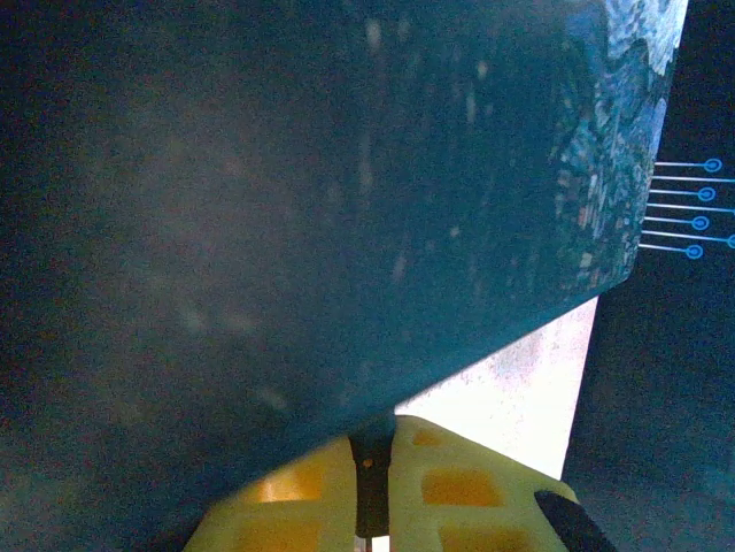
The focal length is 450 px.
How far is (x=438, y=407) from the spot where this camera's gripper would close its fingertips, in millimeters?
134

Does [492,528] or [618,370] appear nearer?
[492,528]

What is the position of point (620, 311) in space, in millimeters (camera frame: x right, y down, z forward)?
(345, 48, 604)

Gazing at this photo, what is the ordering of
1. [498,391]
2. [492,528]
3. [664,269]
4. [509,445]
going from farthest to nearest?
[664,269] → [509,445] → [498,391] → [492,528]

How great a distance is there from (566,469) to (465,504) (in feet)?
2.19

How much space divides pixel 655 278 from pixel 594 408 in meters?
0.19

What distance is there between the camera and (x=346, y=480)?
0.07 meters

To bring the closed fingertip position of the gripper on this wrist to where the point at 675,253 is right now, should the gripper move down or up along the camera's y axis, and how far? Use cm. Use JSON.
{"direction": "up", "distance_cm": 6.2}

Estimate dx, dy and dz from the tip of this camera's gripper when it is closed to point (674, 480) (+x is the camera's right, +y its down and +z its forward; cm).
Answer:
(38.4, 22.2, 46.1)

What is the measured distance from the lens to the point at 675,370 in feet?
1.84

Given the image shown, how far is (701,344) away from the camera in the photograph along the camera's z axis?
1.804ft

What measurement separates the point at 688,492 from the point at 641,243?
31.6cm

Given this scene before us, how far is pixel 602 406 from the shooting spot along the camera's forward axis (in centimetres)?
60.7

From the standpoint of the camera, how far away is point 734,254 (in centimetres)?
53.8

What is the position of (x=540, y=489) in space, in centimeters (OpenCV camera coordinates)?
(2.4, 3.0, 6.2)

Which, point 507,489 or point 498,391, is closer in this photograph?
point 507,489

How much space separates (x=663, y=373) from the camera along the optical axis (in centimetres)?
57.0

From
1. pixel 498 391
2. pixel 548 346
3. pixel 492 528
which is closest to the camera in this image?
pixel 492 528

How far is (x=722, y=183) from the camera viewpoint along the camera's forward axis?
55.0 centimetres

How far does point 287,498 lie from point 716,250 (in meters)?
0.66

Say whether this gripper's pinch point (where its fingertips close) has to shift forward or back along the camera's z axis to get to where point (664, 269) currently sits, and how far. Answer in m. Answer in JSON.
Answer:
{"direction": "forward", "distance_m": 0.485}

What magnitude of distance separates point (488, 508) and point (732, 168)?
67.4 centimetres

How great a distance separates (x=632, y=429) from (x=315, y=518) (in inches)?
26.01

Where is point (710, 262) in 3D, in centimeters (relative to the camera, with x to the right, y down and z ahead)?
(42.7, -1.6, 55.1)

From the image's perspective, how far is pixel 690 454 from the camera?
0.55 meters

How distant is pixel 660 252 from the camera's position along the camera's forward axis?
582mm

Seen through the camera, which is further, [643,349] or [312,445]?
[643,349]
